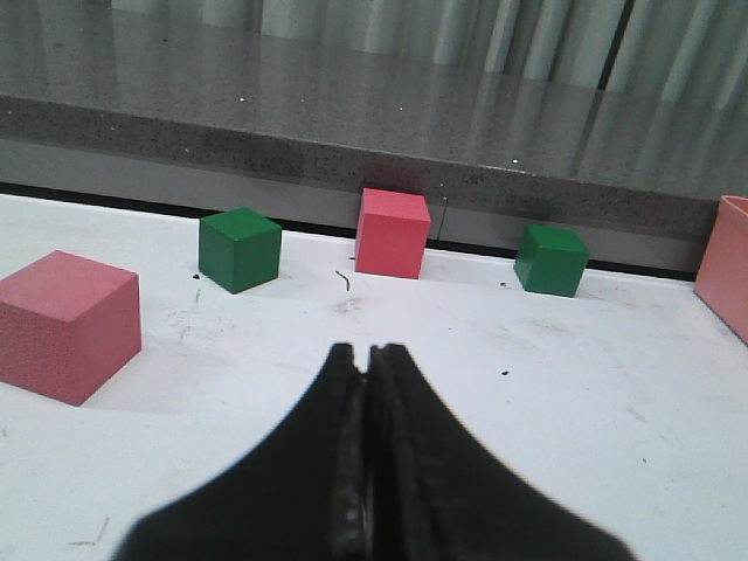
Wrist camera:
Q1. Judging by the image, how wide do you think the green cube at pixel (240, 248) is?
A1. About 6.4 centimetres.

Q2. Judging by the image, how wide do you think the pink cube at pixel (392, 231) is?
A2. About 6.3 centimetres.

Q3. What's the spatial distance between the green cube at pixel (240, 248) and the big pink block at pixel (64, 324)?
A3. About 15.5 centimetres.

